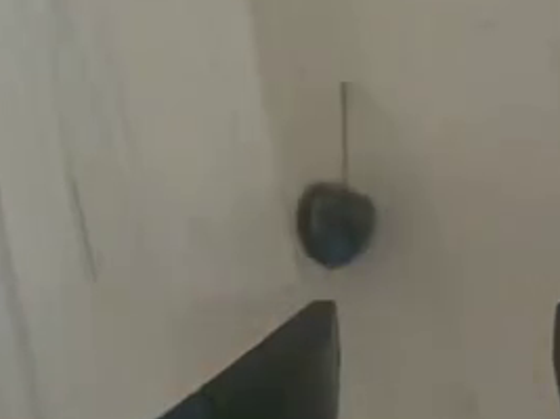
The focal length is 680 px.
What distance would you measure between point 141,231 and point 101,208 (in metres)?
0.016

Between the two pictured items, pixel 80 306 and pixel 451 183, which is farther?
pixel 80 306

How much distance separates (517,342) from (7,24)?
0.644 ft

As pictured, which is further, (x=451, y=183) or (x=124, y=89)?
(x=124, y=89)

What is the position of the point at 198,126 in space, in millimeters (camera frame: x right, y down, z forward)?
(-25, -27, 227)

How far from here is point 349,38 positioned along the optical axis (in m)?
0.213

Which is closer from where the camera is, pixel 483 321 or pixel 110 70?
pixel 483 321

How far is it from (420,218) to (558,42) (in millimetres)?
68

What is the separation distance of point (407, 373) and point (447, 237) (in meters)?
0.045

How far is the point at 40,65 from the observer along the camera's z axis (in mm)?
242

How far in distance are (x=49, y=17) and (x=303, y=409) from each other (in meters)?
0.201

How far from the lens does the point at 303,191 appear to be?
0.713ft

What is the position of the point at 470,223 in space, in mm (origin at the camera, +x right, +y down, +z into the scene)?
(59, 4, 203)

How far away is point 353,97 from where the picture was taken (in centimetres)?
21.2

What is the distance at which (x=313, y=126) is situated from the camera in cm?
21.6

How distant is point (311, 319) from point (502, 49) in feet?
0.453

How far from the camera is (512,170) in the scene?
0.653 ft

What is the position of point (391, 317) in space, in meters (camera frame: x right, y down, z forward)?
(0.035, 0.034, 0.210)

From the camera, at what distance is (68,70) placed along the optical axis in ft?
0.784

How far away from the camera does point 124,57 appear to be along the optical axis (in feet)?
0.766

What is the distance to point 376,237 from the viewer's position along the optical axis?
211 mm
